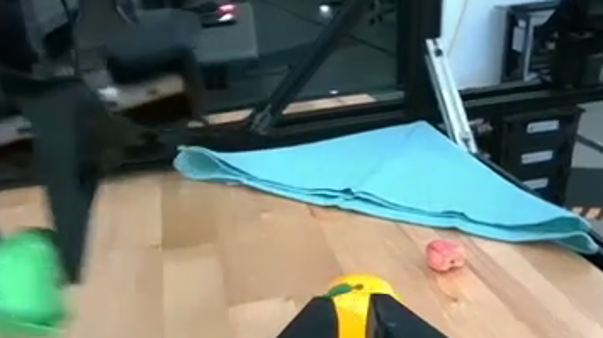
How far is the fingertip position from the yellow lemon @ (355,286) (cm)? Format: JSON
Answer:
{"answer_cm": 22.7}
